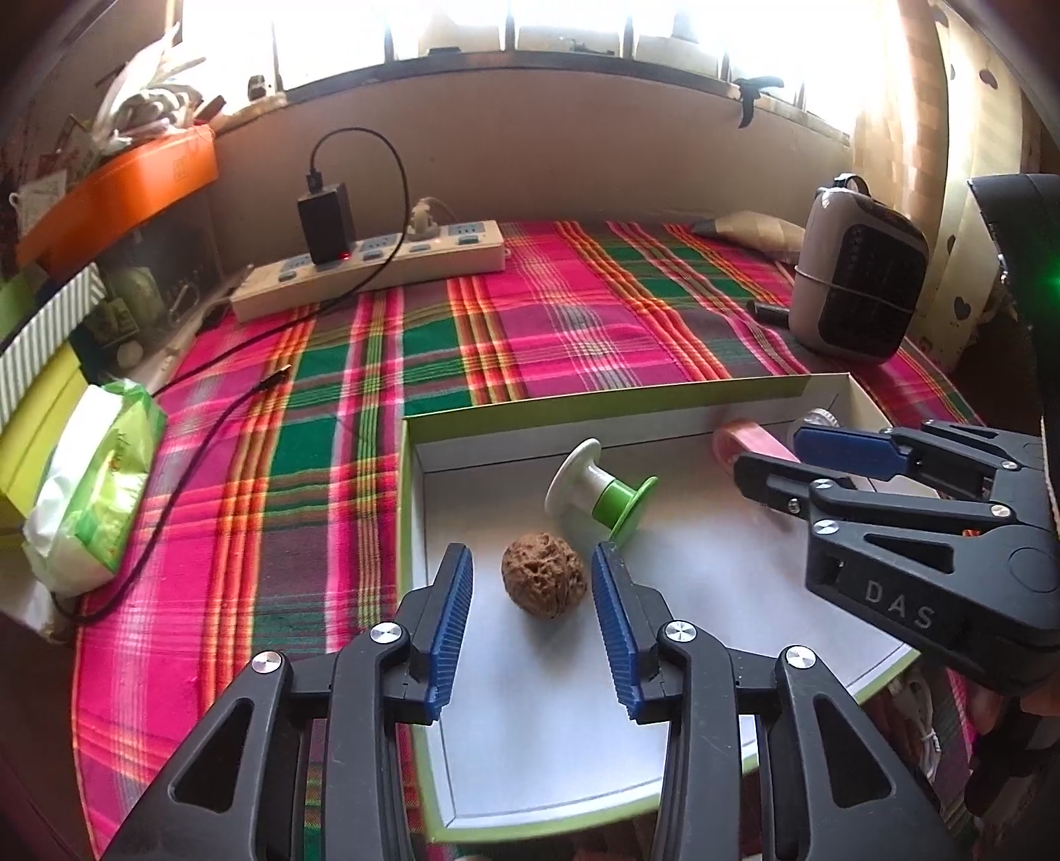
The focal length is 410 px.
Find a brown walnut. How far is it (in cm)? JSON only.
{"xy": [544, 585], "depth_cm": 12.4}
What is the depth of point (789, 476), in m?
0.125
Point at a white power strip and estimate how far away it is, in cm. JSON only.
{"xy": [371, 265], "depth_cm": 29.4}
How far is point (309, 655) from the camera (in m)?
0.125
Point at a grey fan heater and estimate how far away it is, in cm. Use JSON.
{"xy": [857, 281], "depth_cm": 20.0}
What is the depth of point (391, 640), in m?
0.075
